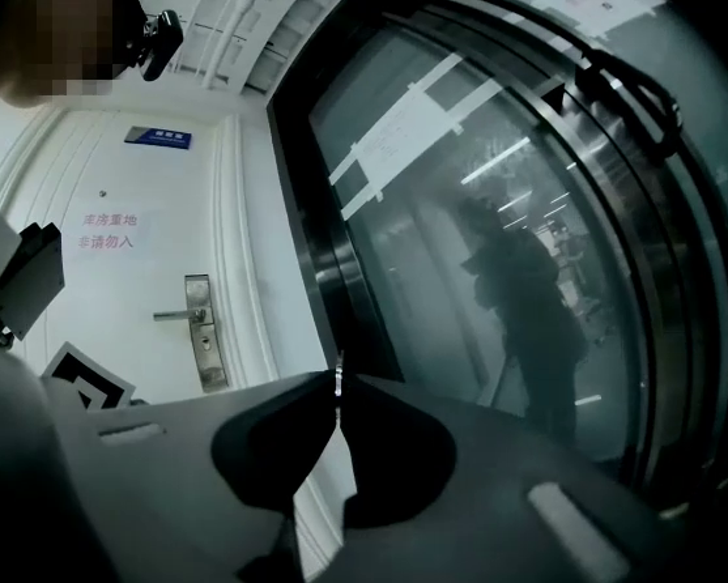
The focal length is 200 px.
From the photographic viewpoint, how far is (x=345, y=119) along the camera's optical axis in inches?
25.12

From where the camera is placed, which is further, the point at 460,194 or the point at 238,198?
the point at 238,198

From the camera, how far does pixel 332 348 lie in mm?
627

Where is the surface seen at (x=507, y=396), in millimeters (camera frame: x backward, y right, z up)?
(-398, 348, -257)

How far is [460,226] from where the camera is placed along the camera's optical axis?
17.38 inches

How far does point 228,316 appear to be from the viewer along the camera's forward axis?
1.575ft

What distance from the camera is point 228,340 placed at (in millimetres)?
465

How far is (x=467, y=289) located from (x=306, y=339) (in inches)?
19.91

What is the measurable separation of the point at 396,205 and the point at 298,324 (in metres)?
0.494

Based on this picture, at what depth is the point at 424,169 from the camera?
0.477m

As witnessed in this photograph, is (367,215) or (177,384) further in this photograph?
(367,215)

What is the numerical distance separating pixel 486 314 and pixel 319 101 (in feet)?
3.940

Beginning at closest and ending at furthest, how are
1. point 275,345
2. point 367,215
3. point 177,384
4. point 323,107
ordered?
point 177,384
point 275,345
point 367,215
point 323,107

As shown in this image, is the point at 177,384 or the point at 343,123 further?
the point at 343,123

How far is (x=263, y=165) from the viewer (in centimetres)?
73.9

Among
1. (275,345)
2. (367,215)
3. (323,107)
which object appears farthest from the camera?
(323,107)

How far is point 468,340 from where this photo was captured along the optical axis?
0.459m

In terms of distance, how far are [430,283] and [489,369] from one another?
26.2 cm

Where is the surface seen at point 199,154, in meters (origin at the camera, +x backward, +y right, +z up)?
(-0.535, -0.669, 0.553)

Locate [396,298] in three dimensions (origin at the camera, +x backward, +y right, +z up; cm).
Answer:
(-59.2, 9.9, -2.2)

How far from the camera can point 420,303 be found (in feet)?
1.778

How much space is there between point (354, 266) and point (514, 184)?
0.517 metres

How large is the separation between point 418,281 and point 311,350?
0.409 meters
